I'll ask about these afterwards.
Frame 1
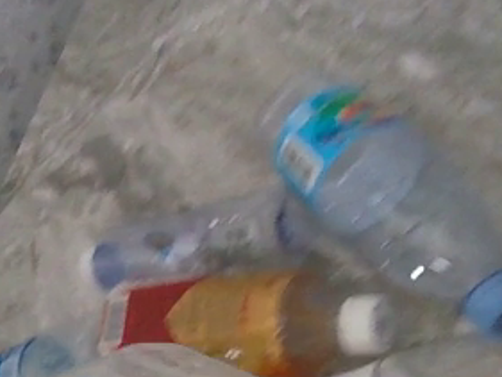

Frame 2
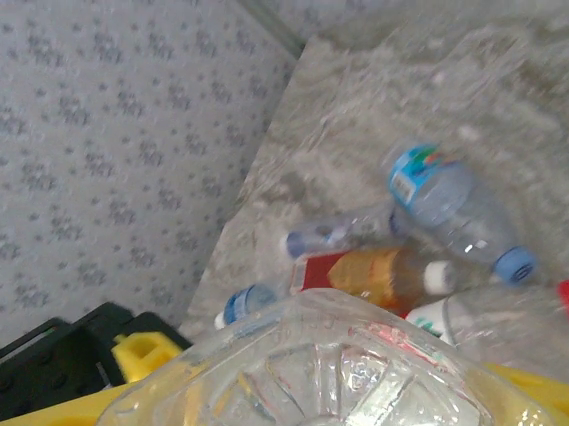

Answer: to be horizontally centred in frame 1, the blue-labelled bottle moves left.
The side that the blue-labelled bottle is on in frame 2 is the right.
